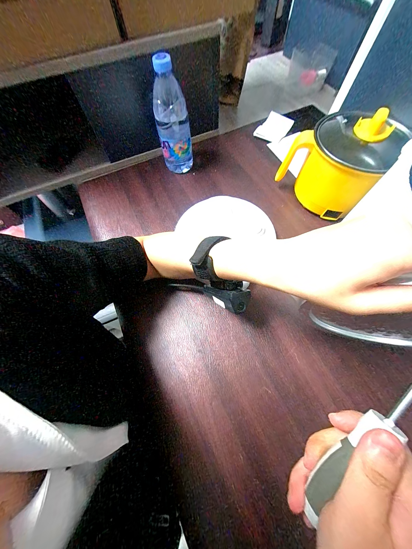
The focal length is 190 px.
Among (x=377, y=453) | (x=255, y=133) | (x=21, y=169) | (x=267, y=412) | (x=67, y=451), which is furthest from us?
(x=255, y=133)

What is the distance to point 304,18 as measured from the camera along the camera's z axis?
1.918 ft

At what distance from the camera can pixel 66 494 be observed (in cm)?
13.7

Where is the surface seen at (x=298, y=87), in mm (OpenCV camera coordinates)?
(318, -640, 655)

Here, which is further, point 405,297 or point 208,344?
point 208,344

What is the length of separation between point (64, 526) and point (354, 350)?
1.224 feet

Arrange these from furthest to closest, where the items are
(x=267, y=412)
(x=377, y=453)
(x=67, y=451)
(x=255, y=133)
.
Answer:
1. (x=255, y=133)
2. (x=267, y=412)
3. (x=67, y=451)
4. (x=377, y=453)

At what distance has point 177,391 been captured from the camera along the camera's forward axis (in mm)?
296

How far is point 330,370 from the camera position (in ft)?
0.97

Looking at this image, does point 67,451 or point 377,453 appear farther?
point 67,451

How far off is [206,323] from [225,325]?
0.114 ft

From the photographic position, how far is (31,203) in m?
0.50

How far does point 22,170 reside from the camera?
45.1 centimetres

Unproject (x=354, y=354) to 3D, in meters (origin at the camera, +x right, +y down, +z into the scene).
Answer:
(0.232, 0.125, 0.299)

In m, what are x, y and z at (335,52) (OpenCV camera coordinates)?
(0.391, -0.669, 0.577)

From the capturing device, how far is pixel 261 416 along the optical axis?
279mm

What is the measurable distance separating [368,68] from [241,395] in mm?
656

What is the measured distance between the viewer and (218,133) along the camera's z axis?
0.55 m

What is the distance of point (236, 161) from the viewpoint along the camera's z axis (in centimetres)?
50.9

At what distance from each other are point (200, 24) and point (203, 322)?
57.9cm

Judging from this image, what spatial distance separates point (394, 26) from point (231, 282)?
535mm

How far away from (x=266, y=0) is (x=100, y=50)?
2.717ft

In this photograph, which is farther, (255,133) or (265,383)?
(255,133)
